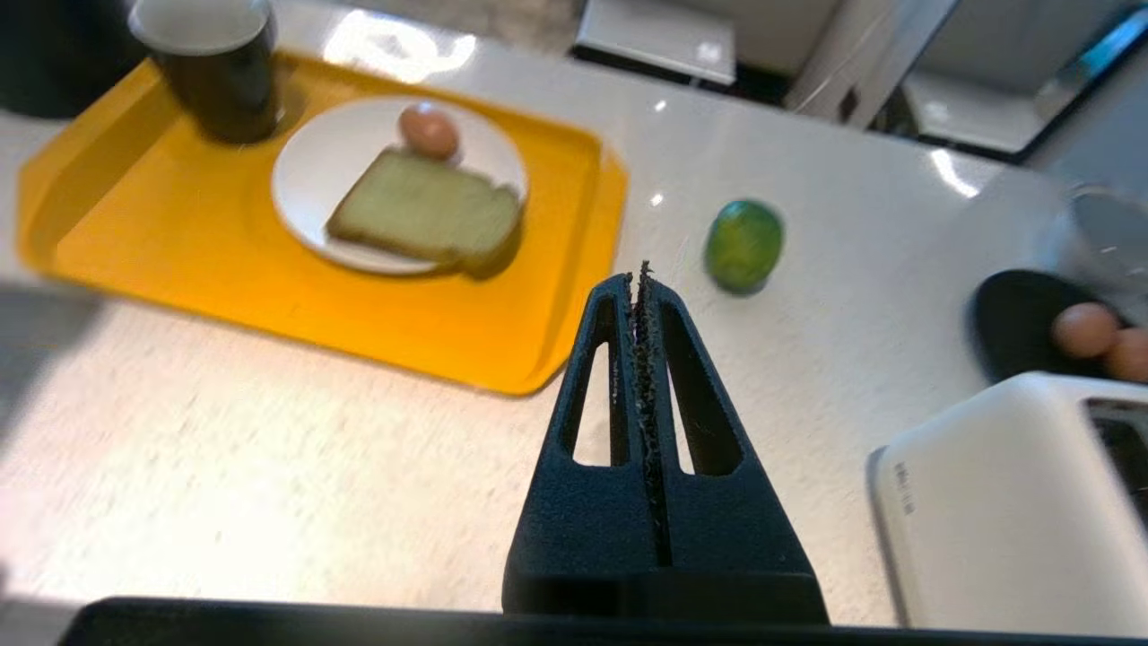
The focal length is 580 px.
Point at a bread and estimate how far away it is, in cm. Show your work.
Location: (422, 213)
Edges: (351, 188), (518, 236)
Size in the image = √((518 - 351)² + (236 - 188)²) = 174 px
True size ≈ 13.9 cm
Depth = focal length · true size / size in the image = 580 · 13.9 / 174 = 46.3 cm
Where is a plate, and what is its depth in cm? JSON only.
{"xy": [305, 180], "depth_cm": 46.6}
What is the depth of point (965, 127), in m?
1.548
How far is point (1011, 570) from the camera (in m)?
0.293
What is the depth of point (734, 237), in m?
0.467
